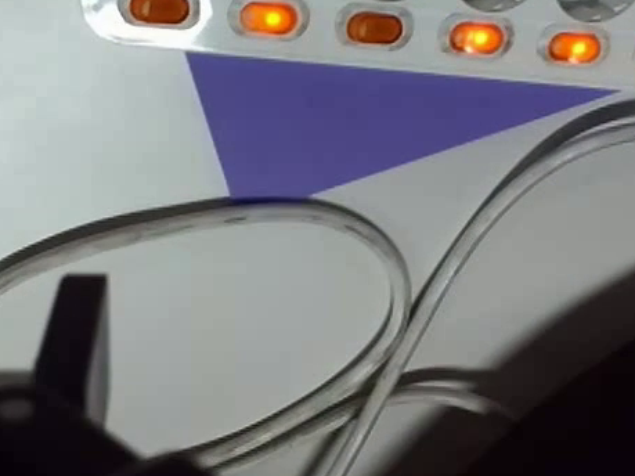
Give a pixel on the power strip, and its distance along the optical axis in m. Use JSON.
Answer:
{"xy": [428, 14], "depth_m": 0.398}

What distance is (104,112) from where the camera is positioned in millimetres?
422

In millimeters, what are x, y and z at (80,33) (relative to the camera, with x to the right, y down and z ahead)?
(-97, -84, 405)

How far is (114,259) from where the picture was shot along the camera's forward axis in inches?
17.80

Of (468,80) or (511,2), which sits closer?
(511,2)

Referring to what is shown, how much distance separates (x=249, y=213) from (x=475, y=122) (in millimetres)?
109

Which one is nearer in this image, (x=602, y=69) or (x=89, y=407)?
(x=89, y=407)

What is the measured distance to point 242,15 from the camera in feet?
1.244

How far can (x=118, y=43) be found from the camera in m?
0.410

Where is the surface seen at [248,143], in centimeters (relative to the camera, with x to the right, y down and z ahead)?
(-3.1, -4.2, 44.2)

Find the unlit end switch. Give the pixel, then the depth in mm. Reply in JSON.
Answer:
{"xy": [157, 6], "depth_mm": 368}

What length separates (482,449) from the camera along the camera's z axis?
21.68 inches

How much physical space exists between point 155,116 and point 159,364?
12.6cm

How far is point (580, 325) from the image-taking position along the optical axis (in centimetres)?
53.2

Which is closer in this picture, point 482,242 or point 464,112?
point 464,112

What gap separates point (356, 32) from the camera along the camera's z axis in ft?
1.287

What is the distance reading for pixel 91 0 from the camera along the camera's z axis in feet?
1.191

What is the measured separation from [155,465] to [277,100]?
348 mm

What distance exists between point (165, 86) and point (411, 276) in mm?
153
